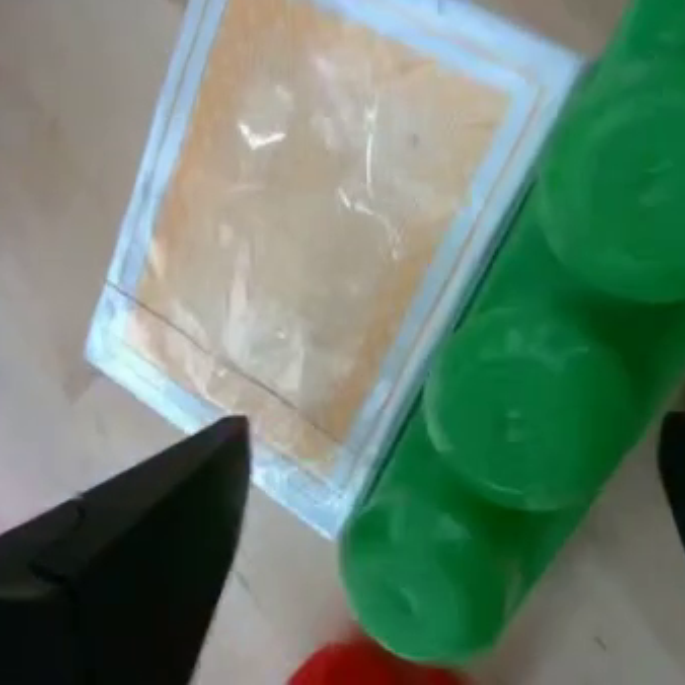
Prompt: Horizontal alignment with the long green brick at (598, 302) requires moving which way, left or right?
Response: right

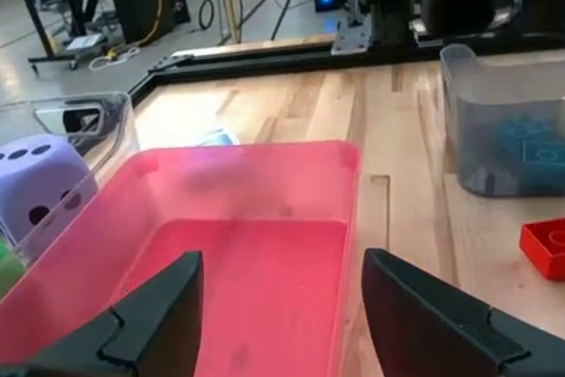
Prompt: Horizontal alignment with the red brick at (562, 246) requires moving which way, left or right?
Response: right

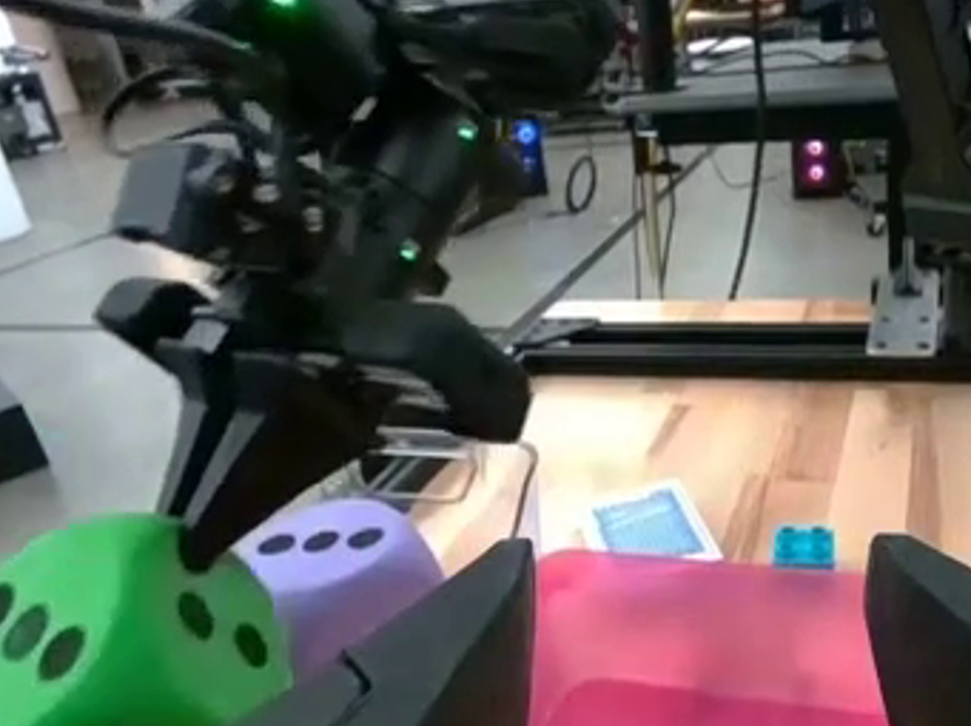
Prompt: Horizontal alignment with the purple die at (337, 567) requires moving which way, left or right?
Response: left

